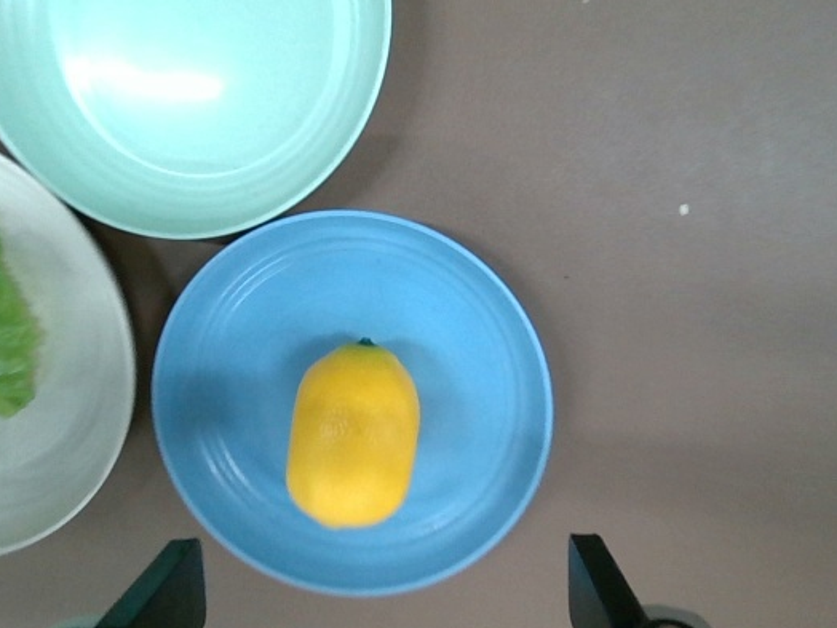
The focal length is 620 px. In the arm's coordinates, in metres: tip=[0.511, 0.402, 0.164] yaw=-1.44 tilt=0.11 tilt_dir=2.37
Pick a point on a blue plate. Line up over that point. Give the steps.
Blue plate: pixel (312, 283)
Spot straight below the gripper: (428, 384)
Offset right in the image ≈ -0.058 m
Offset up in the image ≈ 0.052 m
Image right, in the arm's axes = (cos(yaw), sin(yaw)) = (cos(-1.44), sin(-1.44)) = (0.130, -0.991)
Image up, in the arm's axes = (-sin(yaw), cos(yaw)) = (0.991, 0.130)
Move = offset right · image right + offset up · image up = -0.058 · (0.130, -0.991) + 0.052 · (0.991, 0.130) = (0.044, 0.064) m
Goal = tip + move = (0.511, 0.402) + (0.044, 0.064) = (0.555, 0.466) m
Length of the move = √(0.044² + 0.064²) = 0.078 m
Lined up before moving (within 0.02 m)? 0.078 ≥ 0.02, so no
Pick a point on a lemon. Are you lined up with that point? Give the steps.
Lemon: pixel (357, 403)
Spot straight below the gripper: (428, 384)
Offset right in the image ≈ -0.027 m
Offset up in the image ≈ 0.006 m (measured in the arm's xy plane; from this camera angle, the point appears below the landing spot)
Image right, in the arm's axes = (cos(yaw), sin(yaw)) = (cos(-1.44), sin(-1.44)) = (0.130, -0.991)
Image up, in the arm's axes = (-sin(yaw), cos(yaw)) = (0.991, 0.130)
Move = offset right · image right + offset up · image up = -0.027 · (0.130, -0.991) + 0.006 · (0.991, 0.130) = (0.002, 0.028) m
Goal = tip + move = (0.511, 0.402) + (0.002, 0.028) = (0.513, 0.430) m
Length of the move = √(0.002² + 0.028²) = 0.028 m
Lined up (within 0.02 m)? 0.028 ≥ 0.02, so no
